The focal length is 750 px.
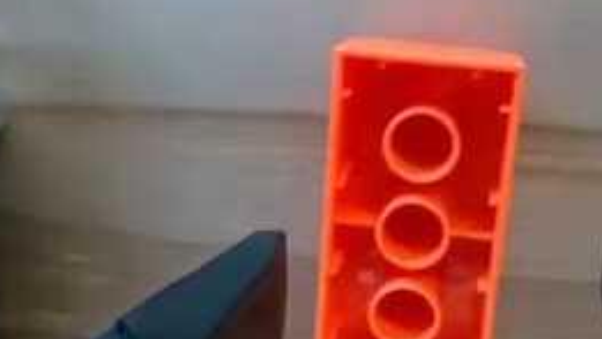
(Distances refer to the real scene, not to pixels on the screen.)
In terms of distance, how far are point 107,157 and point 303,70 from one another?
1.86 inches

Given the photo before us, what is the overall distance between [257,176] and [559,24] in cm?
6.8

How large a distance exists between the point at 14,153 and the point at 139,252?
0.034 meters

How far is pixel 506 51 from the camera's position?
0.462 ft

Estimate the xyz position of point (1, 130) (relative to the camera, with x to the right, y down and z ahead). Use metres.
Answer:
(-0.064, -0.009, 0.169)

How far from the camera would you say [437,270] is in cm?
13.5

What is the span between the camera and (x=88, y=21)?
0.158 metres

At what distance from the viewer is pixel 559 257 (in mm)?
149

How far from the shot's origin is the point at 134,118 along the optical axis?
16.1 cm

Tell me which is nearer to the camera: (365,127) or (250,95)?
(365,127)

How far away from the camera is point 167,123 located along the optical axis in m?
0.160

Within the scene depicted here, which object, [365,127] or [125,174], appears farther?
[125,174]

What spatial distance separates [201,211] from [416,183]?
0.174 ft

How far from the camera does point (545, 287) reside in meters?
0.151

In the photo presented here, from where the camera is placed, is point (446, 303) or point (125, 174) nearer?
point (446, 303)

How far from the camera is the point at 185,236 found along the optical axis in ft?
0.545

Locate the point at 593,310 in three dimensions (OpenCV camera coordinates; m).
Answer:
(0.061, 0.029, 0.150)

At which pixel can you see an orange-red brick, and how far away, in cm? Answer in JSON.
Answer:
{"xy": [420, 217], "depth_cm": 13.3}
